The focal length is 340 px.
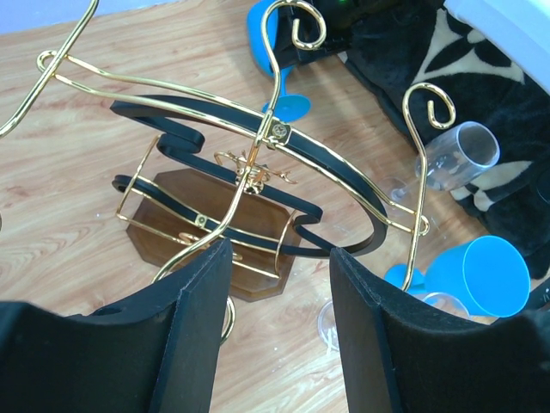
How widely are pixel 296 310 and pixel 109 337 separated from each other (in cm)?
42.4

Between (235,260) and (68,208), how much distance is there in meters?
0.22

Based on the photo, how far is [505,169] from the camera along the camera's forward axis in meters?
0.45

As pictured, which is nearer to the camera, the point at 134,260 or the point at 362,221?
the point at 134,260

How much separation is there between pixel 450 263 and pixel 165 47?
1.685 feet

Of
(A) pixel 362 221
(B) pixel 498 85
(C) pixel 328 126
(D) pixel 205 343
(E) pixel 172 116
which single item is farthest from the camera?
(C) pixel 328 126

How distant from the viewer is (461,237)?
0.55 metres

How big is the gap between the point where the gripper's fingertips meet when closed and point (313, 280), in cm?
33.3

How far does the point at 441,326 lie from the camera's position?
64 mm

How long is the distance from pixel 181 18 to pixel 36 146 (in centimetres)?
30.7

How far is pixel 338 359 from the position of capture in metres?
0.44

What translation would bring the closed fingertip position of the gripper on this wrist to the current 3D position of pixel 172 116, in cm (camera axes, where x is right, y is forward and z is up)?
(-6.2, 4.6, 7.3)

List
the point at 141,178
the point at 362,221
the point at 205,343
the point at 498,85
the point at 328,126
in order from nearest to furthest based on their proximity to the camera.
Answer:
the point at 205,343
the point at 141,178
the point at 498,85
the point at 362,221
the point at 328,126

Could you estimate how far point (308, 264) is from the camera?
1.557 ft

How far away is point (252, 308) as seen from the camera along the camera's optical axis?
1.440 feet

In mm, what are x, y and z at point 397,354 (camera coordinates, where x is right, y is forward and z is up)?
(22, 62, -27)

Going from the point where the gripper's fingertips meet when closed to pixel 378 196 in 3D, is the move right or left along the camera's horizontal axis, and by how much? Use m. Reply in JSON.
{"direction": "right", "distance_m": 0.068}

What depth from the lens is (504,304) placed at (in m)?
0.35

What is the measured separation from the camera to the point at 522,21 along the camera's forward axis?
0.28m

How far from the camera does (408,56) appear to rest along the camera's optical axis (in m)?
0.46

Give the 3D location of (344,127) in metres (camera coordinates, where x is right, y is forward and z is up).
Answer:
(0.107, 0.563, 0.137)

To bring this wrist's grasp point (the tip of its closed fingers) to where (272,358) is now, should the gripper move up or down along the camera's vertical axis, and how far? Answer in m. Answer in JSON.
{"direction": "down", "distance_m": 0.170}

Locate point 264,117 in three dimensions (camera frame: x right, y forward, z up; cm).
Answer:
(-0.9, 19.0, 5.2)

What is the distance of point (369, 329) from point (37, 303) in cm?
43.8

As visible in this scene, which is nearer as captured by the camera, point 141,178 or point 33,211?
point 141,178

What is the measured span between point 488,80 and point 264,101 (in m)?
0.31

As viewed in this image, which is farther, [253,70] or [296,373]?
[253,70]
